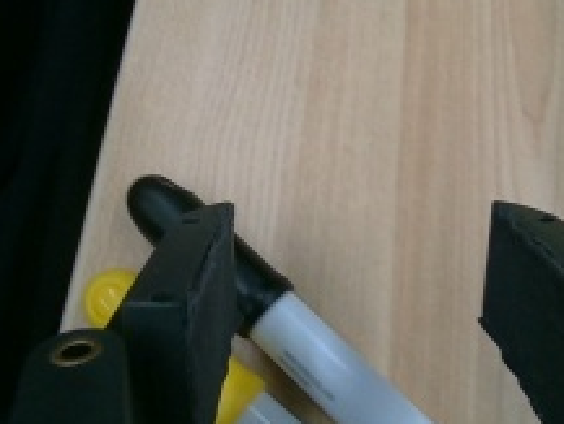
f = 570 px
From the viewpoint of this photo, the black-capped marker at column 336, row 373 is 5 in away.
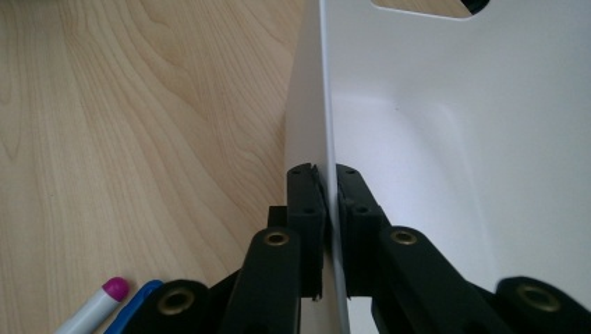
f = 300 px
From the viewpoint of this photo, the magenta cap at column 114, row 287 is 7 in away.
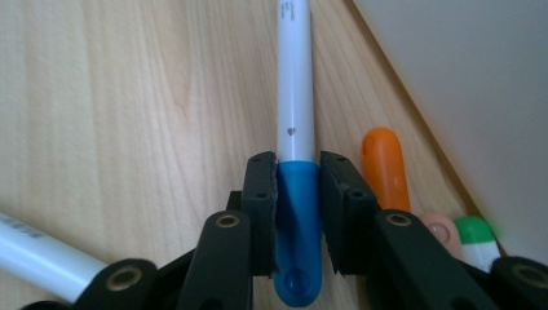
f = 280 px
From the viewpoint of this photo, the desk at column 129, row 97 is 5 in away.
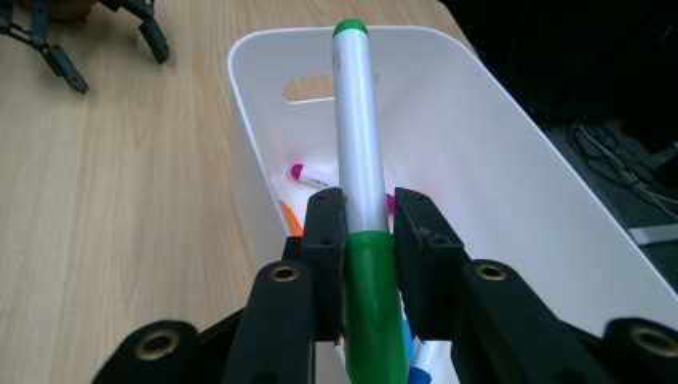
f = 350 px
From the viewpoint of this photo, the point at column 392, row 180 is 14 in away.
